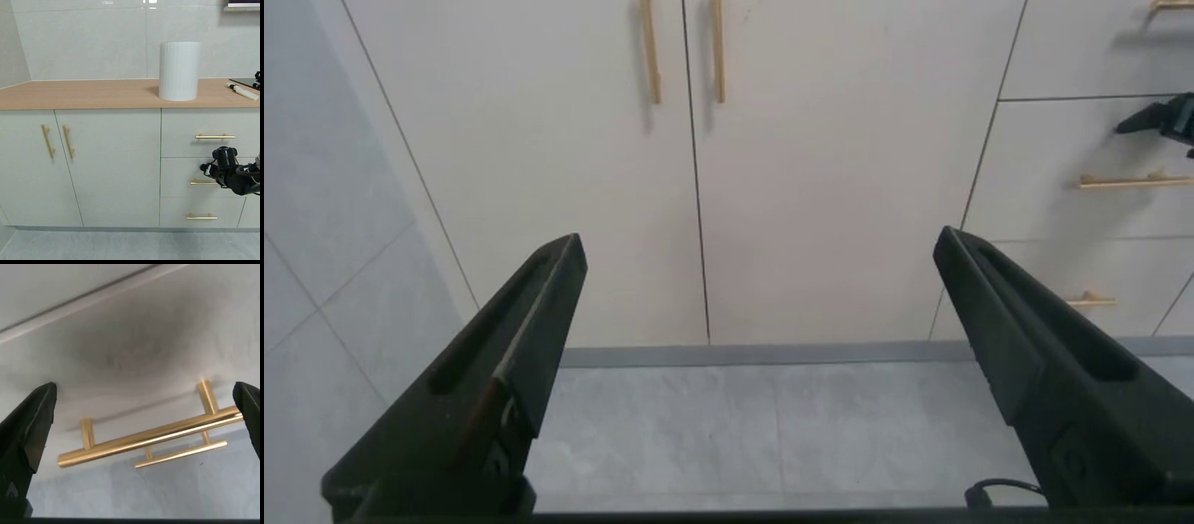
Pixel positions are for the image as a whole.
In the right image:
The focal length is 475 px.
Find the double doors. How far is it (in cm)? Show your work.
Position in the image: (686, 147)
Opposite edges: (419, 173), (975, 173)
Apparent span = 975 - 419 = 556 px
Actual span ≈ 81.5 cm
Distance = focal length × actual span / apparent span = 475 × 81.5 / 556 = 69.6 cm
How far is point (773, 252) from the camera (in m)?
0.788
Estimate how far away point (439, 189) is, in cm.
69.1
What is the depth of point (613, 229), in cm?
74.9
